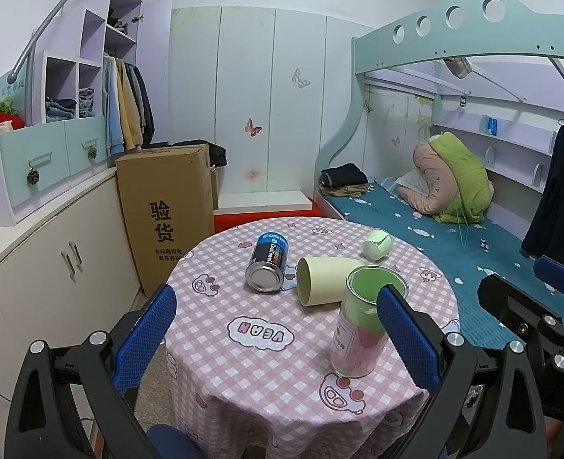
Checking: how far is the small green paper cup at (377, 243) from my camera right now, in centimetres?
49.5
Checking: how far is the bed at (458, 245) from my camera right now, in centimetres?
113.3
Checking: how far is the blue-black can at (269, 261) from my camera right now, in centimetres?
40.6
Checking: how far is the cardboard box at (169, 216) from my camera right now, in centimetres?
114.9
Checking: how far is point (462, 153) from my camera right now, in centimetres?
135.0
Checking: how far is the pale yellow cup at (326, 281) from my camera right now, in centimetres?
36.6
